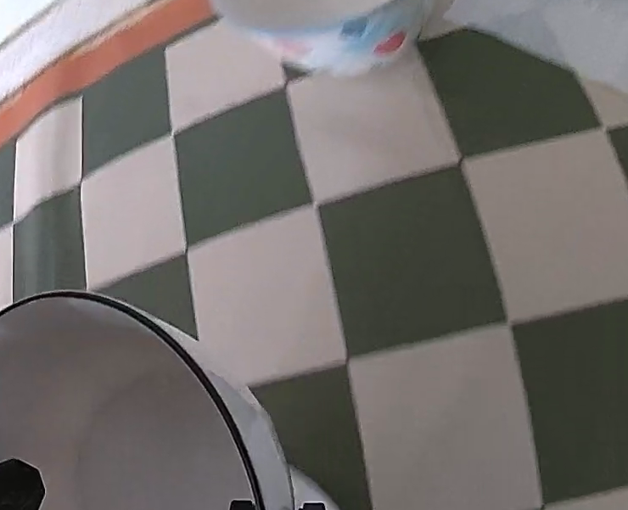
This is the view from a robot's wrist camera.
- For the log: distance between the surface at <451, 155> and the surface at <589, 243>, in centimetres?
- 7.6 centimetres.
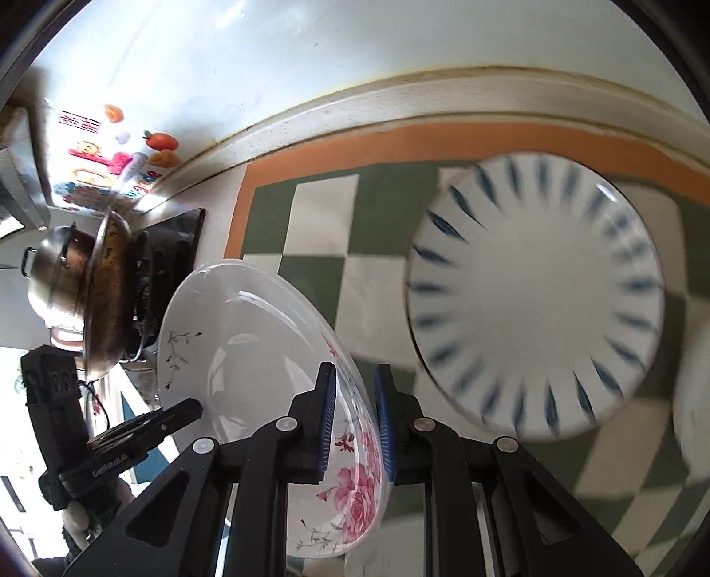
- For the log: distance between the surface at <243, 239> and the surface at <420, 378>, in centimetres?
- 24.6 centimetres.
